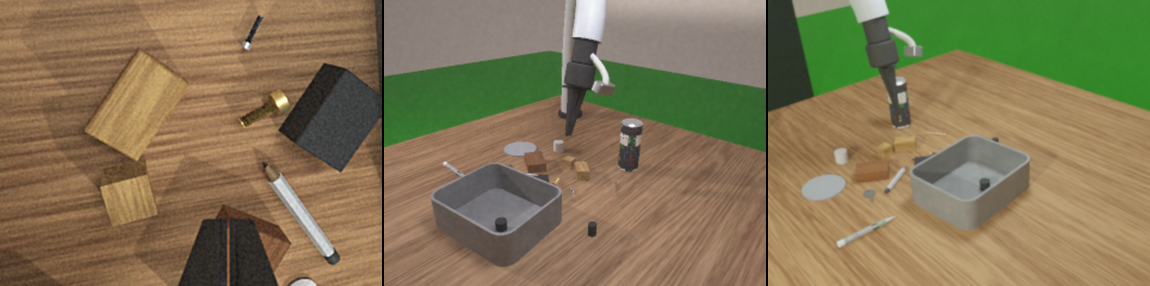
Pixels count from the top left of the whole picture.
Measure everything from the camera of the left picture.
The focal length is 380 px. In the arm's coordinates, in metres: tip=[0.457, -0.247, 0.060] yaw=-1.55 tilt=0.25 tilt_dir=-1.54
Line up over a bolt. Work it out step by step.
Bolt: at (267, 108)
Spot straight below the gripper: (184, 131)
Offset right in the picture ≈ 0.051 m
Offset up in the picture ≈ 0.015 m
Picture right, in the arm's axes = (cos(yaw), sin(yaw)) = (cos(-1.55), sin(-1.55)) = (0.021, -1.000)
Picture up, in the arm's axes = (-sin(yaw), cos(yaw)) = (1.000, 0.021)
Move = offset right * picture right + offset up * picture up = 0.051 * (0.021, -1.000) + 0.015 * (1.000, 0.021) = (0.016, -0.051) m
Goal = tip + move = (0.457, -0.247) + (0.016, -0.051) = (0.473, -0.298) m
Distance to move = sqrt(0.016^2 + (-0.051)^2) = 0.053 m
Already lined up (within 0.02 m)? 0.053 >= 0.02, so no
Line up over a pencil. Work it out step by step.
Pencil: at (301, 215)
Spot straight below the gripper: (184, 131)
Offset right in the picture ≈ 0.079 m
Offset up in the picture ≈ -0.065 m
Picture right, in the arm's axes = (cos(yaw), sin(yaw)) = (cos(-1.55), sin(-1.55)) = (0.021, -1.000)
Picture up, in the arm's axes = (-sin(yaw), cos(yaw)) = (1.000, 0.021)
Move = offset right * picture right + offset up * picture up = 0.079 * (0.021, -1.000) + (-0.065) * (1.000, 0.021) = (-0.063, -0.080) m
Goal = tip + move = (0.457, -0.247) + (-0.063, -0.080) = (0.394, -0.327) m
Distance to move = sqrt((-0.063)^2 + (-0.080)^2) = 0.102 m
Already lined up (within 0.02 m)? 0.102 >= 0.02, so no
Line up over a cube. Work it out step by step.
Cube: at (128, 192)
Spot straight below the gripper: (184, 131)
Offset right in the picture ≈ -0.037 m
Offset up in the picture ≈ -0.025 m
Picture right, in the arm's axes = (cos(yaw), sin(yaw)) = (cos(-1.55), sin(-1.55)) = (0.021, -1.000)
Picture up, in the arm's axes = (-sin(yaw), cos(yaw)) = (1.000, 0.021)
Move = offset right * picture right + offset up * picture up = -0.037 * (0.021, -1.000) + (-0.025) * (1.000, 0.021) = (-0.026, 0.036) m
Goal = tip + move = (0.457, -0.247) + (-0.026, 0.036) = (0.431, -0.211) m
Distance to move = sqrt((-0.026)^2 + 0.036^2) = 0.044 m
Already lined up (within 0.02 m)? 0.044 >= 0.02, so no
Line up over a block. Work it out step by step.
Block: at (137, 104)
Spot straight below the gripper: (184, 131)
Offset right in the picture ≈ -0.027 m
Offset up in the picture ≈ 0.026 m
Picture right, in the arm's axes = (cos(yaw), sin(yaw)) = (cos(-1.55), sin(-1.55)) = (0.021, -1.000)
Picture up, in the arm's axes = (-sin(yaw), cos(yaw)) = (1.000, 0.021)
Move = offset right * picture right + offset up * picture up = -0.027 * (0.021, -1.000) + 0.026 * (1.000, 0.021) = (0.025, 0.028) m
Goal = tip + move = (0.457, -0.247) + (0.025, 0.028) = (0.482, -0.219) m
Distance to move = sqrt(0.025^2 + 0.028^2) = 0.038 m
Already lined up (within 0.02 m)? 0.038 >= 0.02, so no
